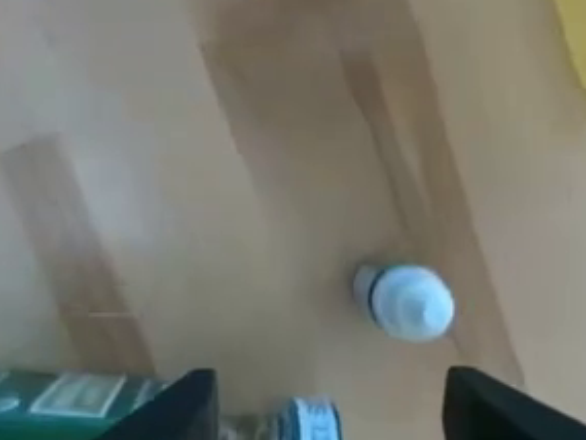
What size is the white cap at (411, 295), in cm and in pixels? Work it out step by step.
Physical size: about 1.8 cm
Opposite edges: (411, 266), (411, 340)
Size in pixels = 340 - 266 = 74 px
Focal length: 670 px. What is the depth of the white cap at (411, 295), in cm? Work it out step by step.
Depth = focal length * physical size / size in pixels = 670 * 1.8 / 74 = 16.3 cm
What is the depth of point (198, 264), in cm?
18.8
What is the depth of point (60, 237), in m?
0.184
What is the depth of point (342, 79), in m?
0.184
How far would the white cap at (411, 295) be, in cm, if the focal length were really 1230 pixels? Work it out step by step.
Depth = focal length * physical size / size in pixels = 1230 * 1.8 / 74 = 29.9 cm
